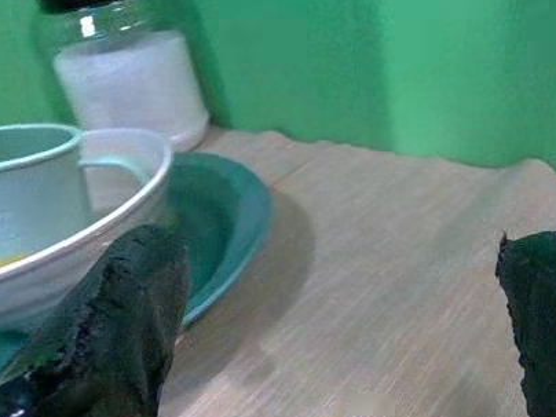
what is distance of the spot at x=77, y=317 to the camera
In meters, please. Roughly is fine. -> 0.07 meters
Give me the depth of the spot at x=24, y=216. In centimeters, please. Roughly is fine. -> 25 centimeters
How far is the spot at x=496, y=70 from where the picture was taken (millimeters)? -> 309 millimeters
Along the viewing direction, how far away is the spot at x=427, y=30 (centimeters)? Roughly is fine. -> 33 centimeters
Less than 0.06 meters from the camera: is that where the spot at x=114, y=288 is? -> no
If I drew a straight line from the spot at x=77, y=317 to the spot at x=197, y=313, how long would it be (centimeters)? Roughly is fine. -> 16 centimeters
